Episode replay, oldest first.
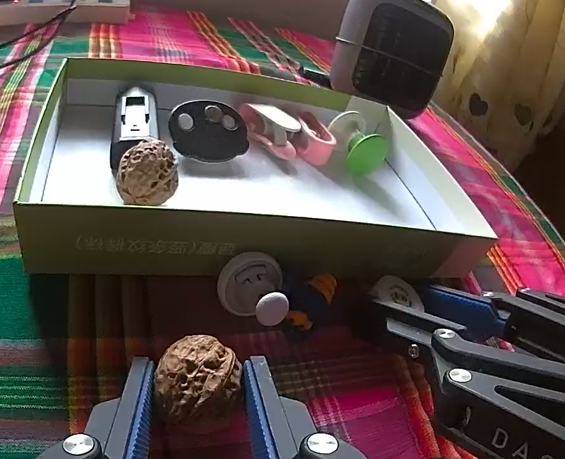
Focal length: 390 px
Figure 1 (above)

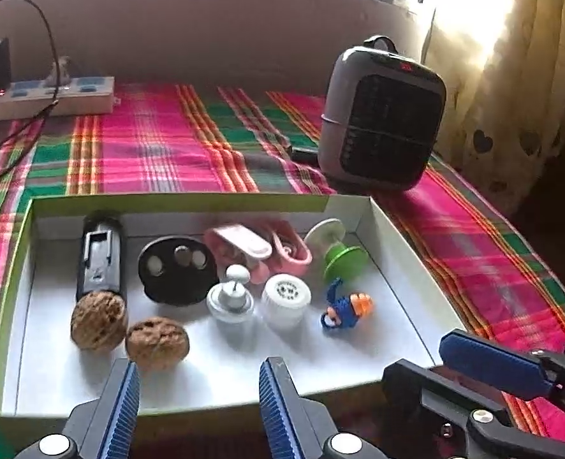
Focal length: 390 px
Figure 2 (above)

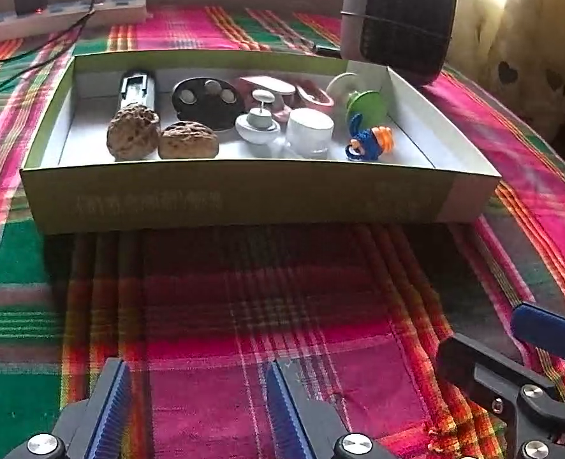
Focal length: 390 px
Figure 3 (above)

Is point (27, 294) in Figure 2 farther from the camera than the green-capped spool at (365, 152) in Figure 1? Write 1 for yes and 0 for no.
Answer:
0
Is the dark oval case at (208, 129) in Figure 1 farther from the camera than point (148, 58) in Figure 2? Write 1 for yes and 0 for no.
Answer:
0
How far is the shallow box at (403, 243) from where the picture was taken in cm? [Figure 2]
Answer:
26.1
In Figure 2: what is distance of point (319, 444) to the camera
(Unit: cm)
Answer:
7.8
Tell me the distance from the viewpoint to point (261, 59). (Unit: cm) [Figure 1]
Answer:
40.6
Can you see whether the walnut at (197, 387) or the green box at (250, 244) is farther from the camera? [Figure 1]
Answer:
green box
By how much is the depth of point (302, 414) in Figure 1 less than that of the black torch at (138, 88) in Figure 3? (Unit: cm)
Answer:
13.0
